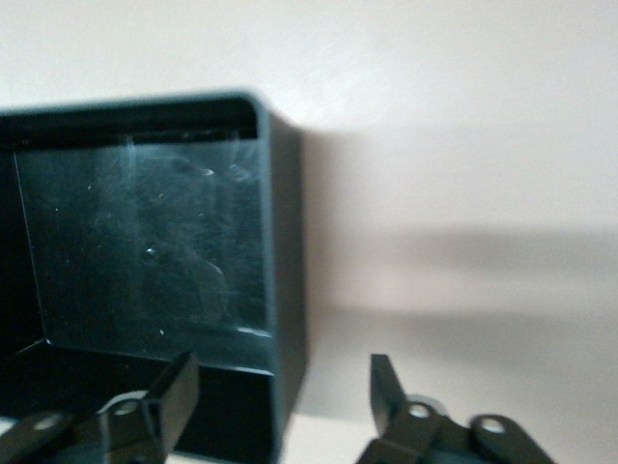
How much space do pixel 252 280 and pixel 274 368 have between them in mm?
108

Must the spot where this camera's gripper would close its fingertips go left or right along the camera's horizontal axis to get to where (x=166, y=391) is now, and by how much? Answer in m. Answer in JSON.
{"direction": "left", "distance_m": 0.037}

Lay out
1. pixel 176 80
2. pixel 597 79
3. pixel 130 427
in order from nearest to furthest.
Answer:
pixel 130 427 < pixel 597 79 < pixel 176 80

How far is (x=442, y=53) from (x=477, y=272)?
0.165 m

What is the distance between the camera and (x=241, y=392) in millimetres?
304

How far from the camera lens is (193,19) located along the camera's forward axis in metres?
0.311

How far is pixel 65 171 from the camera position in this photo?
13.67 inches

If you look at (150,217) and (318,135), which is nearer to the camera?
(318,135)

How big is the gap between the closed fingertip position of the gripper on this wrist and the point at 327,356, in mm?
178

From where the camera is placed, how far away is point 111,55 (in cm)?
33.7

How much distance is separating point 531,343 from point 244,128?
279 mm

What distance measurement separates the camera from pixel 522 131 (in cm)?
26.4

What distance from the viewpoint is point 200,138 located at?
12.17 inches

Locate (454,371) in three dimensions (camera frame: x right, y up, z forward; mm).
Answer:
(118, -114, 307)

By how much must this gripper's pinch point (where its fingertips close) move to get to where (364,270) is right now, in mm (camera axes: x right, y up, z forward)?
(55, 29, 147)

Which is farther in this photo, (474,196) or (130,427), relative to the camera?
(474,196)

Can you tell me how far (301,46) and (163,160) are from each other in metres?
0.149

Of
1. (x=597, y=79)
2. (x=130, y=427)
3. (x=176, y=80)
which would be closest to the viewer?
(x=130, y=427)

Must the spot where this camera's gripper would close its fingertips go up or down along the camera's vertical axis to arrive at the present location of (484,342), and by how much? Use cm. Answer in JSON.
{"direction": "down", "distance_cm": 2.7}

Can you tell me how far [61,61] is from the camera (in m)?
0.352

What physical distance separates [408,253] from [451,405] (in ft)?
0.444

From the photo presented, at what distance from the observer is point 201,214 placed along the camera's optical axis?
0.320m

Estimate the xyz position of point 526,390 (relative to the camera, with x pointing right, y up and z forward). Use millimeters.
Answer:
(171, -125, 295)

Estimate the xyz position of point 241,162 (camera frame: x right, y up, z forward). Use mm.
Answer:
(-56, 57, 303)

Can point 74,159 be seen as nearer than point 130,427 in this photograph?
No

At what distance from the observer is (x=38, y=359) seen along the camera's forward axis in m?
0.350

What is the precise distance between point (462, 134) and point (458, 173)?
0.093 ft
